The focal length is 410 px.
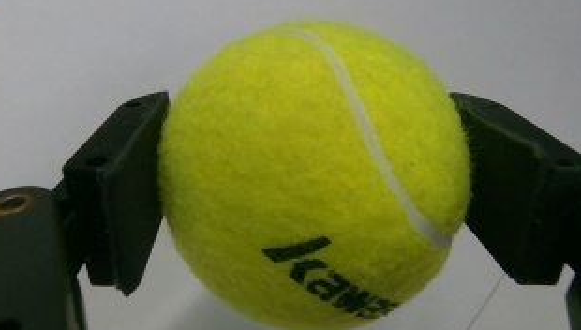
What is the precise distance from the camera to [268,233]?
76 mm

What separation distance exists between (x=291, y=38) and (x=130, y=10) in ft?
0.64

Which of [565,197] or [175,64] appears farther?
[175,64]

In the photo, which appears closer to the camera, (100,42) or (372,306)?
(372,306)

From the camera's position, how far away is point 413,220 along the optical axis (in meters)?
0.08

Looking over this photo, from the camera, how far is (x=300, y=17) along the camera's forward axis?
253 mm

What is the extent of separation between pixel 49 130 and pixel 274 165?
166 mm

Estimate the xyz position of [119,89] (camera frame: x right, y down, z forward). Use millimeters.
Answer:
(-90, -40, 209)

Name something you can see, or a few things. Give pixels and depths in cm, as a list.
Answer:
- yellow tennis ball (315, 175): 7.3 cm

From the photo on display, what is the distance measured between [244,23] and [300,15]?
0.120 feet

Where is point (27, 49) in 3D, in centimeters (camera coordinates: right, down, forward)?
(-14.3, -6.2, 21.4)

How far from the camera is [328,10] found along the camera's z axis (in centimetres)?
26.0

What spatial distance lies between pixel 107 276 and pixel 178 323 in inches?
3.55

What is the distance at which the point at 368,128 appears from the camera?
0.241ft

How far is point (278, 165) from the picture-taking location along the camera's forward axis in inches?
2.89

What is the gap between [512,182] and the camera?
0.09 meters

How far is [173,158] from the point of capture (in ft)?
0.29

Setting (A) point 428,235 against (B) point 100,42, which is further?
(B) point 100,42
